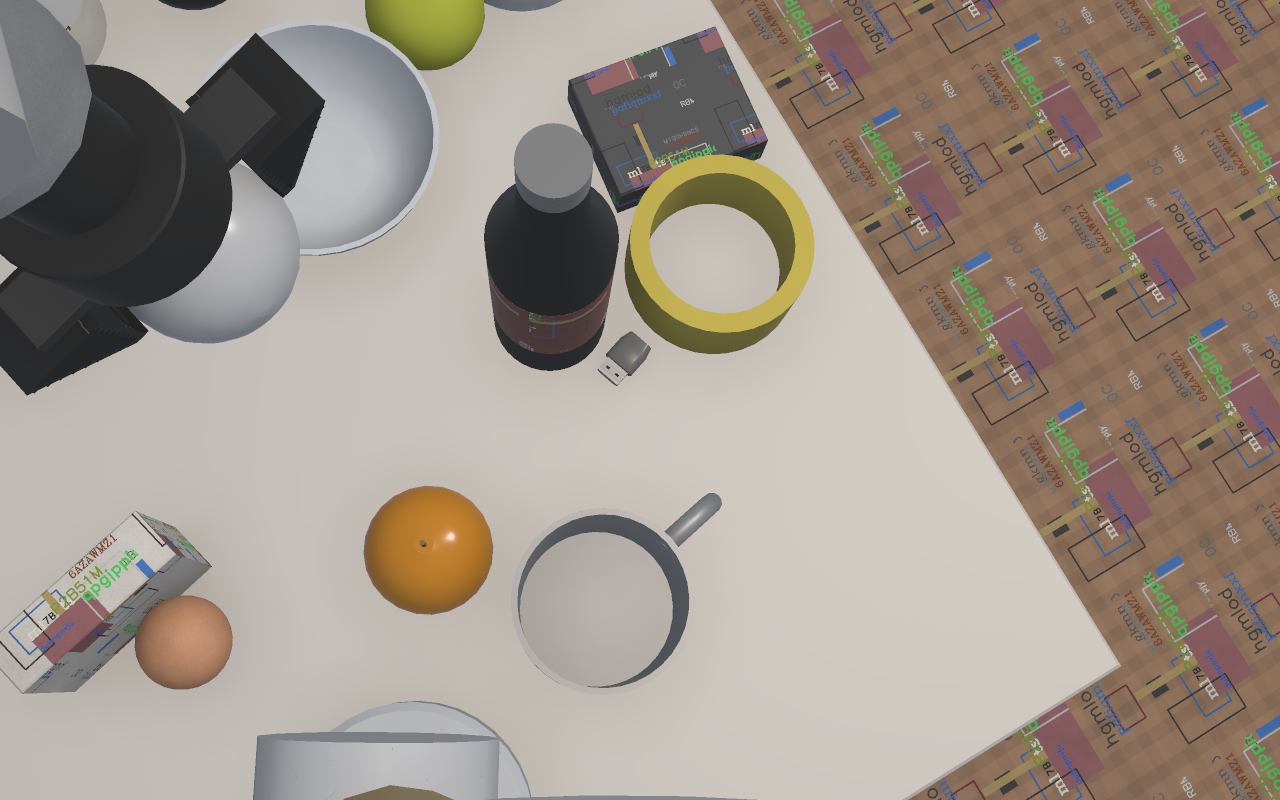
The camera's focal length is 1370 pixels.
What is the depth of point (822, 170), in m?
1.691
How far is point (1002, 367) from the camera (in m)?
1.658
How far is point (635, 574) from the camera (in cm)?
71.4
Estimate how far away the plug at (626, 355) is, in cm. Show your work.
Real span ~ 2.7 cm
Edge pixels: (607, 377), (641, 339)
Span in pixels = sqrt((641 - 607)**2 + (377 - 339)**2) = 51 px
Distance from the camera = focal length * real span / span in pixels = 1370 * 2.7 / 51 = 72.5 cm
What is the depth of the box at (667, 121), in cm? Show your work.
Real span ~ 6.5 cm
Edge pixels: (642, 53), (683, 161)
Span in pixels = sqrt((683 - 642)**2 + (161 - 53)**2) = 116 px
Distance from the camera = focal length * real span / span in pixels = 1370 * 6.5 / 116 = 76.8 cm
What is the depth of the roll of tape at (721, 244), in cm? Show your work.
Real span ~ 10.5 cm
Edge pixels: (672, 343), (761, 165)
Span in pixels = sqrt((761 - 672)**2 + (343 - 165)**2) = 199 px
Distance from the camera = focal length * real span / span in pixels = 1370 * 10.5 / 199 = 72.3 cm
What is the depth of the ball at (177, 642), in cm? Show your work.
Real span ~ 4.4 cm
Edge pixels: (135, 642), (231, 642)
Span in pixels = 231 - 135 = 96 px
Distance from the camera = focal length * real span / span in pixels = 1370 * 4.4 / 96 = 62.8 cm
